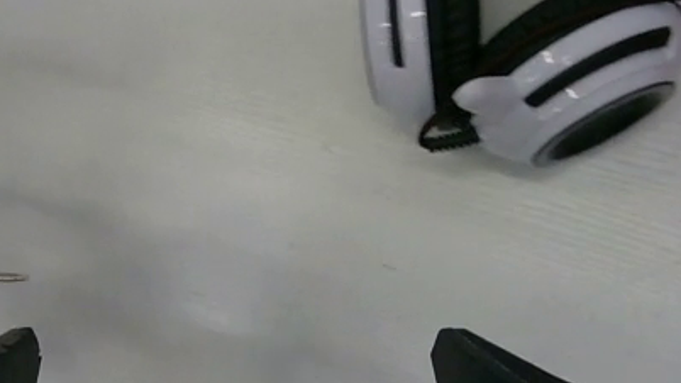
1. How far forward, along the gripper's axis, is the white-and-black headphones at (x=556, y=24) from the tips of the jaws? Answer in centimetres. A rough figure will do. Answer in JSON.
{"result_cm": 16}
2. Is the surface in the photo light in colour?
Yes, the surface is a pale, whitish colour.
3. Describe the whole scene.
A pale surface fills most of the view, with a pair of white-and-black headphones lying partly out of frame at the top right. Two dark gripper fingers show at the bottom edge, and the tip of a thin object pokes in from the left. The middle of the surface is mostly bare.
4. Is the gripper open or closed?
The gripper is open, with its two dark fingers far apart.
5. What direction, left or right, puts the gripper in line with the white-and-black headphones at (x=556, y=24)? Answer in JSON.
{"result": "right"}
